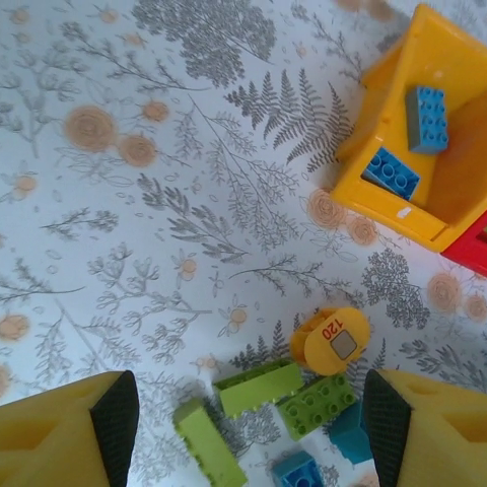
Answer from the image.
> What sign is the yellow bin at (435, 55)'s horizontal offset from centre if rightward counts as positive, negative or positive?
positive
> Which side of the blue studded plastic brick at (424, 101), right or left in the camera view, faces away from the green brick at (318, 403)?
right
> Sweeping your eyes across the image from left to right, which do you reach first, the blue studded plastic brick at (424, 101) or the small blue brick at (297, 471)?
the small blue brick
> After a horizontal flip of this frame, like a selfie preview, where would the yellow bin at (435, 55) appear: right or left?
left
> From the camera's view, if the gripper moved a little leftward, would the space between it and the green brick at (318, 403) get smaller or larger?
larger
